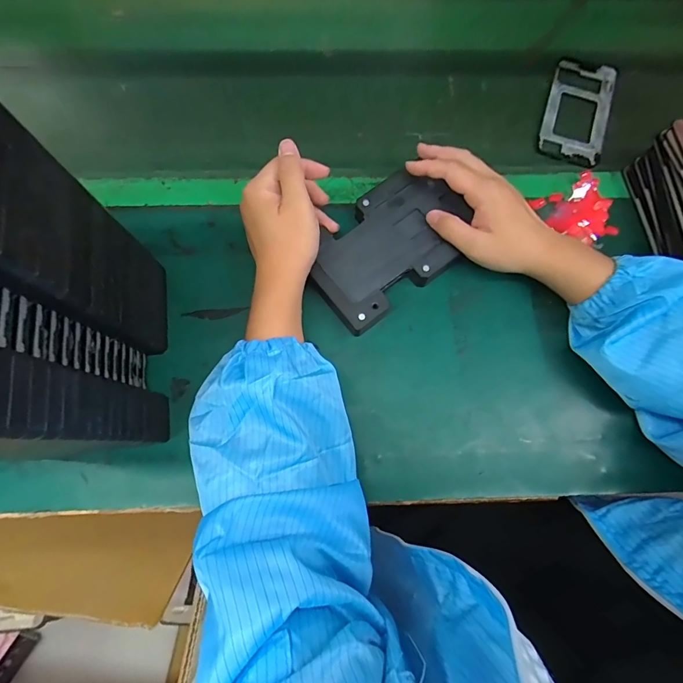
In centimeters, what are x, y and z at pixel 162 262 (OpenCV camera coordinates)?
(-18.8, -8.2, 39.8)

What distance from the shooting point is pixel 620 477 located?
348 mm

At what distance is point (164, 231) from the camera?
40.9cm

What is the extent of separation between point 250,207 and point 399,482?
0.920 ft

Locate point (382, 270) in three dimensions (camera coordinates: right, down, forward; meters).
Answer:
(0.042, -0.072, 0.382)

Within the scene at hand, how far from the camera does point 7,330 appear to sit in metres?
0.211

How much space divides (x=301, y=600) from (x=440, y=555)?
5.21 inches

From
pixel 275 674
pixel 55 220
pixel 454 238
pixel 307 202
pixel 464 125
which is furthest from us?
pixel 464 125

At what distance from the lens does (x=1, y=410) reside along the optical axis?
17.6 centimetres

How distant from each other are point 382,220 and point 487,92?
0.241 metres

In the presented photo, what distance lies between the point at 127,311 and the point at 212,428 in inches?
4.63

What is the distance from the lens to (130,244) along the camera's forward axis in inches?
12.63

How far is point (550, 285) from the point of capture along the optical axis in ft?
1.199

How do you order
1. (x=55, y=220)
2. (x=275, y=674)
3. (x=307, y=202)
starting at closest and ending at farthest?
(x=275, y=674) → (x=55, y=220) → (x=307, y=202)

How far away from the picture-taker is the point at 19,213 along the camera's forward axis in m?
0.206

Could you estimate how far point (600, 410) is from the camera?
365 mm

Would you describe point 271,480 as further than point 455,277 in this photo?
No

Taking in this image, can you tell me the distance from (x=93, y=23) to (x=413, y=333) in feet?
2.123

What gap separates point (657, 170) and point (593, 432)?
0.937 ft

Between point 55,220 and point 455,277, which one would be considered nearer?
point 55,220

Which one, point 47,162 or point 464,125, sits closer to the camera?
point 47,162

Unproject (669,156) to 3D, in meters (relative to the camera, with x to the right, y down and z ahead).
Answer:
(0.336, -0.189, 0.389)

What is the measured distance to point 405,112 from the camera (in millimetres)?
465
